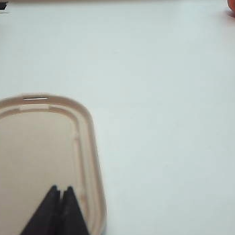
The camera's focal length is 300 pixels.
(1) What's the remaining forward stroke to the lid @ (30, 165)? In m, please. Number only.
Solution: 0.137
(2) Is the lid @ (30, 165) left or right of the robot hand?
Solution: left
